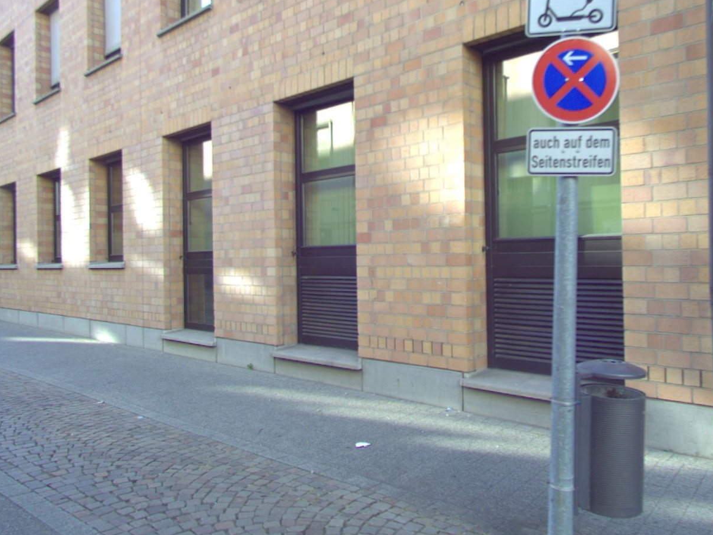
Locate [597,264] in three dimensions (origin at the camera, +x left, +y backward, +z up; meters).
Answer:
(-2.11, -5.12, 0.02)

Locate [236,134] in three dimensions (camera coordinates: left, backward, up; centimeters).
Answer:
(166, -828, 180)

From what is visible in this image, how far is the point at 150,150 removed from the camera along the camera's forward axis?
1013 cm

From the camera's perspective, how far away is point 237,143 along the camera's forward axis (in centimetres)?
831

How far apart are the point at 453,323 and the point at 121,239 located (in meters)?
8.90

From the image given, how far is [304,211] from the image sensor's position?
791 centimetres

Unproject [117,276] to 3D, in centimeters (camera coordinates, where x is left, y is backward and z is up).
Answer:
(439, -1111, -15)

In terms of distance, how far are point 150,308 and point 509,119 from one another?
696 cm

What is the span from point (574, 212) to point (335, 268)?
9.96 ft

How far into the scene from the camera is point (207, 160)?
1044 cm

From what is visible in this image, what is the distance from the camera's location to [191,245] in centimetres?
1020

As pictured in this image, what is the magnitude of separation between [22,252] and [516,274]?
43.8 feet

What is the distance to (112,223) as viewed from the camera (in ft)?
40.0

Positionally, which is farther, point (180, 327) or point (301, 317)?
point (180, 327)

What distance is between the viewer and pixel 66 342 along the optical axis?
11.9 metres

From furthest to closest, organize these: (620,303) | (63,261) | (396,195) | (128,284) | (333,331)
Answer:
(63,261), (128,284), (333,331), (396,195), (620,303)

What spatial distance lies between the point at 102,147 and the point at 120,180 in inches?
46.2

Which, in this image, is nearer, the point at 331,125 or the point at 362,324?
the point at 362,324

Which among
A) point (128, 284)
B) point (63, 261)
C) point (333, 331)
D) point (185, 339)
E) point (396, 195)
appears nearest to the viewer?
point (396, 195)

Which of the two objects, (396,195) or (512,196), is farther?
(396,195)

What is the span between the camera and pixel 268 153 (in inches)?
308

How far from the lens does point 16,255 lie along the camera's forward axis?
15.1m

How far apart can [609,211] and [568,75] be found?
2.82m
